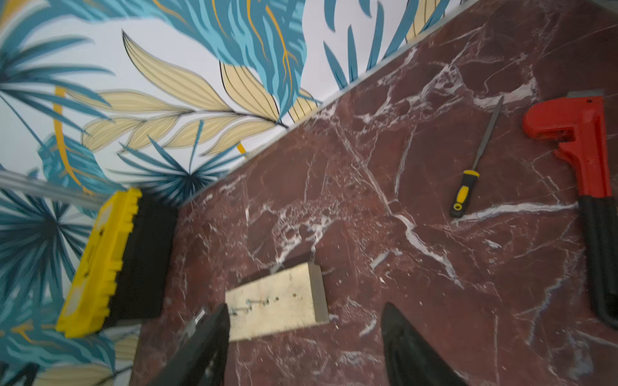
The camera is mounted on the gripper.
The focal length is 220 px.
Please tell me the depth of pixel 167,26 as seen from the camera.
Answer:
38.9 centimetres.
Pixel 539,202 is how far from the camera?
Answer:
24.5 centimetres.
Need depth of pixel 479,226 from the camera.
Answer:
26.8 centimetres.
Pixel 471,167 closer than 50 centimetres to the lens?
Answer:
Yep.
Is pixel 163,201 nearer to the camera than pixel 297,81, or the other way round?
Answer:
Pixel 297,81.
